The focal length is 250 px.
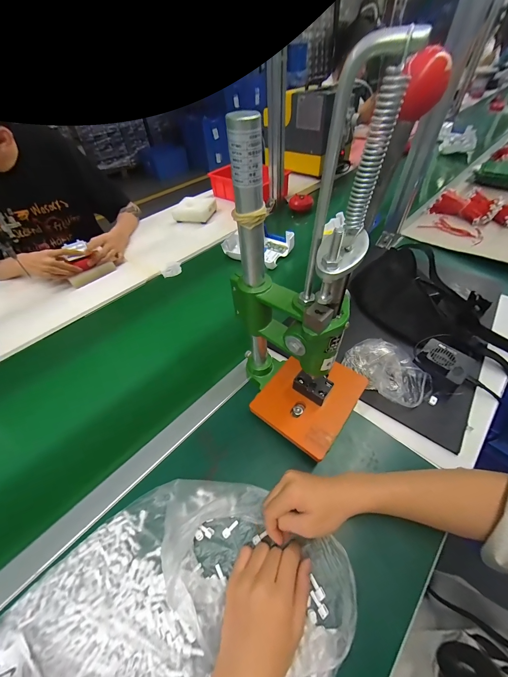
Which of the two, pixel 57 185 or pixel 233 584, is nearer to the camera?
pixel 233 584

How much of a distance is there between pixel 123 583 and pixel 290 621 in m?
0.20

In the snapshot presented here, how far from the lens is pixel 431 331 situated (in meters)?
0.51

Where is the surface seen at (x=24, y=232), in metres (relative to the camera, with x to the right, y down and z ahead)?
(-0.746, -0.346, 0.814)

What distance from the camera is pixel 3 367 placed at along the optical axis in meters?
0.78

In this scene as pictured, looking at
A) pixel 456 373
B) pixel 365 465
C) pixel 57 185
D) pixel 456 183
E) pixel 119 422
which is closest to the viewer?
pixel 365 465

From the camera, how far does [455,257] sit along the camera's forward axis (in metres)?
0.70

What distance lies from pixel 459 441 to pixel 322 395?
223mm

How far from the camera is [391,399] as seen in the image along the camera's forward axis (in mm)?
411

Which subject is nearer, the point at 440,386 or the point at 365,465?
the point at 365,465

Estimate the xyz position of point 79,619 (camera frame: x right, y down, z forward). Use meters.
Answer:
(-0.188, 0.303, 0.270)

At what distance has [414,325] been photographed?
0.54 metres

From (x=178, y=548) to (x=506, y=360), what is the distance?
0.61m

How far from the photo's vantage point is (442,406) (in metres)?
0.42

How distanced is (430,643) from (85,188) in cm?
131.0

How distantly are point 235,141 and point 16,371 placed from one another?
100.9cm

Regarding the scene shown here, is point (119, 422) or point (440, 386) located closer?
point (440, 386)

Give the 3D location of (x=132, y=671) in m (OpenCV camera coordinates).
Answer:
(-0.123, 0.336, 0.252)

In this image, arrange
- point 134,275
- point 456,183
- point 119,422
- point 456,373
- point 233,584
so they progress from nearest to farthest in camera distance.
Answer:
1. point 233,584
2. point 456,373
3. point 119,422
4. point 134,275
5. point 456,183

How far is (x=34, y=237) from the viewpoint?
2.755ft

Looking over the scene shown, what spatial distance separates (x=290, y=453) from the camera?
412 mm

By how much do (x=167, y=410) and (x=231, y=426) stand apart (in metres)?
0.35

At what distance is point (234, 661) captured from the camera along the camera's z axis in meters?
0.24
